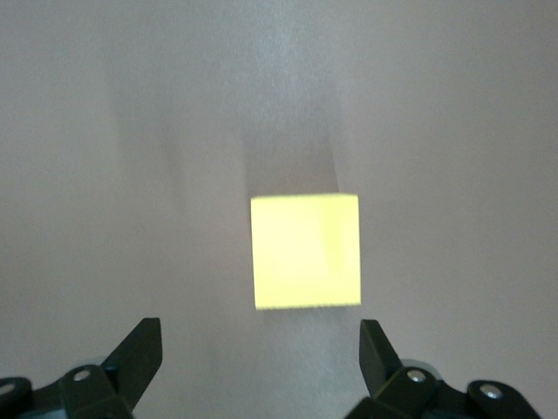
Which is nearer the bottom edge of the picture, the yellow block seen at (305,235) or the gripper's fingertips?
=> The gripper's fingertips are closer to the bottom edge than the yellow block seen at (305,235).
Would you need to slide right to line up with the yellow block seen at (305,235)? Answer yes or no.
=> yes
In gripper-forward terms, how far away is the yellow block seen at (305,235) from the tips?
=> The yellow block seen at (305,235) is 3.5 cm ahead.
